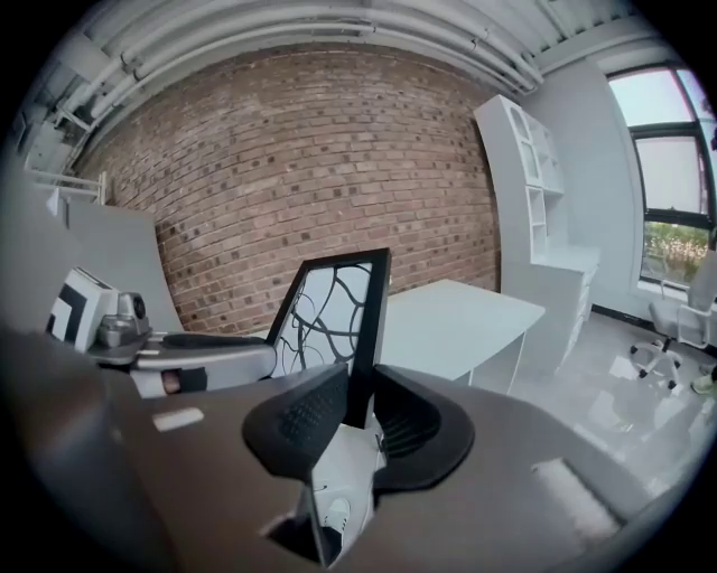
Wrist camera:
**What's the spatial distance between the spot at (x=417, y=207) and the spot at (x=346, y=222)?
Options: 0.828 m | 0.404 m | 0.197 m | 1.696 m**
0.404 m

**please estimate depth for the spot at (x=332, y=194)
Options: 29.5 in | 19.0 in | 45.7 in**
29.5 in

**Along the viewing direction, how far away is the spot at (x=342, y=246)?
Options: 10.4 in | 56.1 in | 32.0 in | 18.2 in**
32.0 in

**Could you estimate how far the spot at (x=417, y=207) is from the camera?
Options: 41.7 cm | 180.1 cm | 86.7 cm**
86.7 cm

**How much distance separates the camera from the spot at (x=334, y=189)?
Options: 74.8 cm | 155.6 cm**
74.8 cm

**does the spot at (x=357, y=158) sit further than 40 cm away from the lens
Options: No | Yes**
Yes

